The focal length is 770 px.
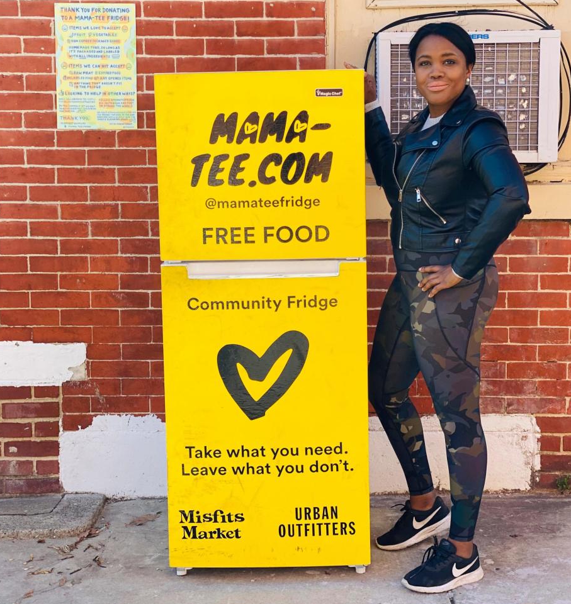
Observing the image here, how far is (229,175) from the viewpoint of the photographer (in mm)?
3039

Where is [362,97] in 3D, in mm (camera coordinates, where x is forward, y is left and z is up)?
(3007, -302, 799)

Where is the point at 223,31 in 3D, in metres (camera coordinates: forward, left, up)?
(3.95, 0.32, 1.39)

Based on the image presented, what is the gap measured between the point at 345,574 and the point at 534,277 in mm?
1861

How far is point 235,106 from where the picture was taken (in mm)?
3016

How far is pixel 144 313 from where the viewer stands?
4093 millimetres

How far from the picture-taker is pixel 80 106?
13.1 ft

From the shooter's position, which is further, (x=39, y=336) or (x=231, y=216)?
(x=39, y=336)

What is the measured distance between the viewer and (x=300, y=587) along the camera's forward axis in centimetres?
315

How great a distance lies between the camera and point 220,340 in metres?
3.13

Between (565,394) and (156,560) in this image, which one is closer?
(156,560)

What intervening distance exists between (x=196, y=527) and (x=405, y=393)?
108 centimetres

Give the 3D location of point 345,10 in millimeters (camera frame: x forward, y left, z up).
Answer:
(3999, -313, 1511)

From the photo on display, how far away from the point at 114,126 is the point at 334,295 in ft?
5.44

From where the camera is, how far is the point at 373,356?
11.4 ft

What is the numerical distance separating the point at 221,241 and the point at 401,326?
88 cm

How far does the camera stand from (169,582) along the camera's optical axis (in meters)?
3.22

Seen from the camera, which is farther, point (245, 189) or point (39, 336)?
point (39, 336)

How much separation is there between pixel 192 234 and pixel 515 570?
6.46 ft

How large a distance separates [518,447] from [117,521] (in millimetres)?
2132

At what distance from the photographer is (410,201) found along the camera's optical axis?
10.3ft
